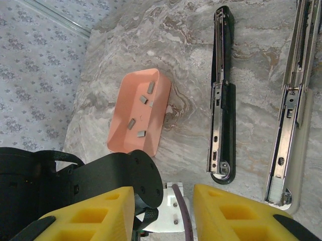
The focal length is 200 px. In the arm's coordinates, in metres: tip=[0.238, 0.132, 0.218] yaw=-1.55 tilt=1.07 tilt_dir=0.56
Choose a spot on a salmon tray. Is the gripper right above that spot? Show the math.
Salmon tray: at (118, 136)
Going straight down, the gripper lands at: (275, 198)
Error right in the picture ~ -0.309 m
Error up in the picture ~ 0.147 m
Picture right, in the arm's axes = (cos(yaw), sin(yaw)) = (cos(-1.55), sin(-1.55)) = (0.021, -1.000)
Picture up, in the arm's axes = (-sin(yaw), cos(yaw)) = (1.000, 0.021)
Move = error right * picture right + error up * picture up = -0.309 * (0.021, -1.000) + 0.147 * (1.000, 0.021) = (0.141, 0.312) m
Target = tip + move = (0.238, 0.132) + (0.141, 0.312) = (0.379, 0.444) m
Distance to move = sqrt(0.141**2 + 0.312**2) = 0.342 m
Lined up (within 0.02 m)? 0.342 >= 0.02, so no
